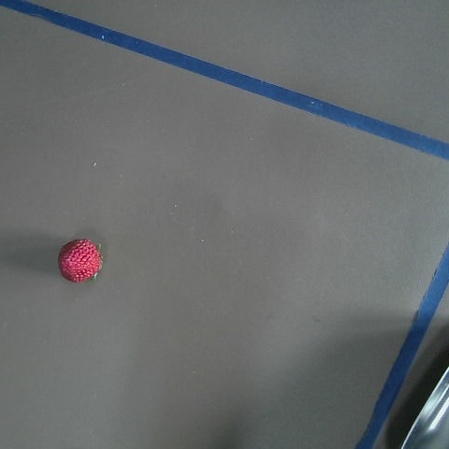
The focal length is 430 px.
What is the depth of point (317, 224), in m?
0.300
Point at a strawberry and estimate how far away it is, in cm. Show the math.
Position in the image: (80, 262)
Edges: (59, 265), (99, 255)
Size in pixels = √((99 - 59)² + (265 - 255)²) = 41 px
Physical size ≈ 3.0 cm
Distance = focal length × physical size / size in pixels = 430 × 3.0 / 41 = 31.5 cm
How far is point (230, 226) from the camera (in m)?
0.312
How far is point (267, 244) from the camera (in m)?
0.307
